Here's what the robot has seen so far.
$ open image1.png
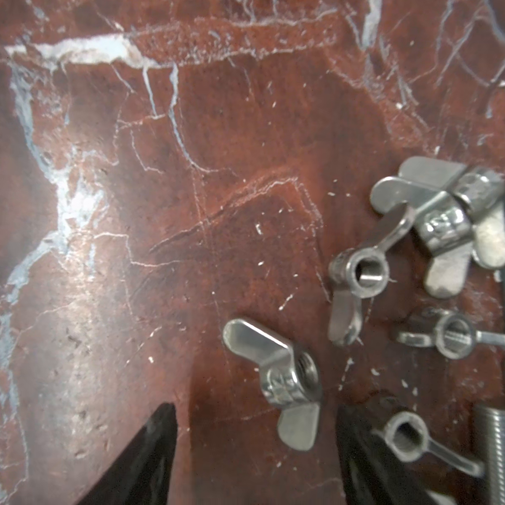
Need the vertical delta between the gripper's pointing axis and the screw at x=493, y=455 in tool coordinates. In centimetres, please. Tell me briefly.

Nudge it 3.5 cm down.

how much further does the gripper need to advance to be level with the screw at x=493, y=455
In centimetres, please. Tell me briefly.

That'd be 0.7 cm.

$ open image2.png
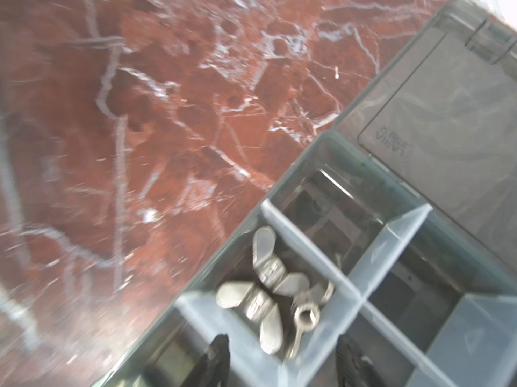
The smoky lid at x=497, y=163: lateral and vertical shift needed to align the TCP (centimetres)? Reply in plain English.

Needs 18.6 cm right and 3.1 cm up to point at the smoky lid at x=497, y=163.

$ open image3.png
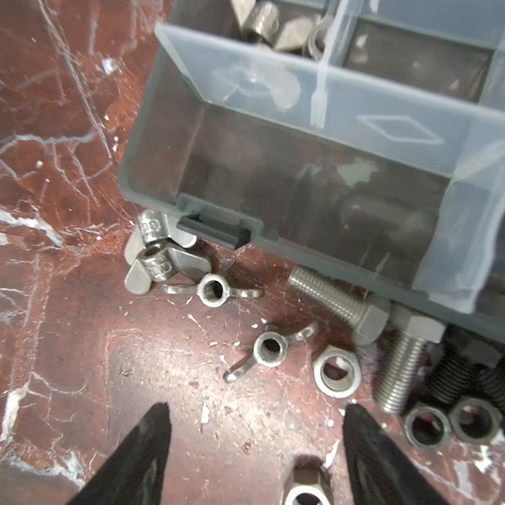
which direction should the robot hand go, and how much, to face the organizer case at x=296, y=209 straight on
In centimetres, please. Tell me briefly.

Adjust 2.7 cm right and 3.5 cm up.

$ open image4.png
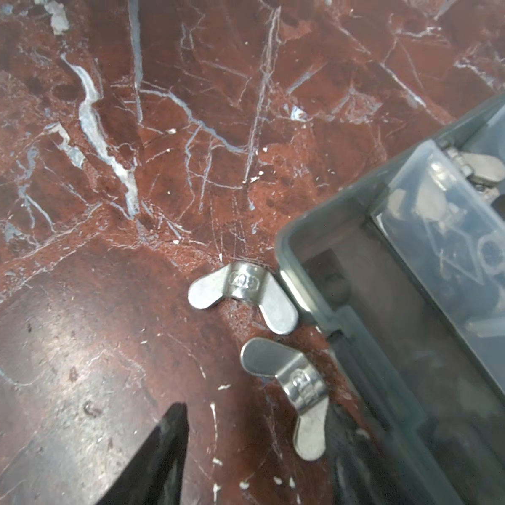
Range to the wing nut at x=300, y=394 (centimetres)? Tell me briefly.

That's 12.1 cm.

